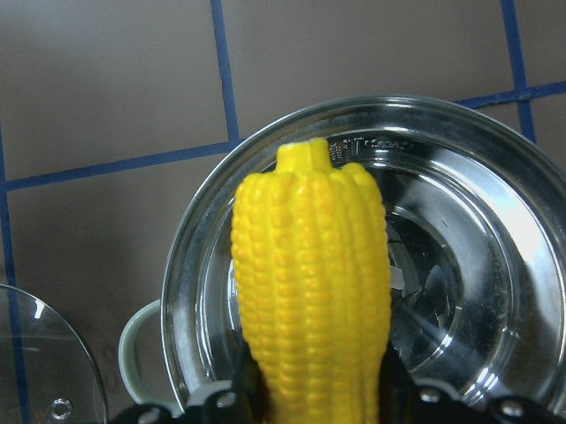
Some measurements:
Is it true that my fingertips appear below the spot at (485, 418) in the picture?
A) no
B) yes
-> A
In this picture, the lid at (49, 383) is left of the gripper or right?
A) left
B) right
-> A
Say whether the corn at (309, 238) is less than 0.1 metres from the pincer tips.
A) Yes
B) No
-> A
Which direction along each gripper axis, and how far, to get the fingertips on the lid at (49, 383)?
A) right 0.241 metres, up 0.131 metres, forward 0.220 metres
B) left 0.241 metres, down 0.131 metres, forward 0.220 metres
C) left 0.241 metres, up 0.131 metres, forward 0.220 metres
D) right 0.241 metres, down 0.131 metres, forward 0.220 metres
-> B
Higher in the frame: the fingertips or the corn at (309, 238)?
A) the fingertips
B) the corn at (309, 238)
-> B
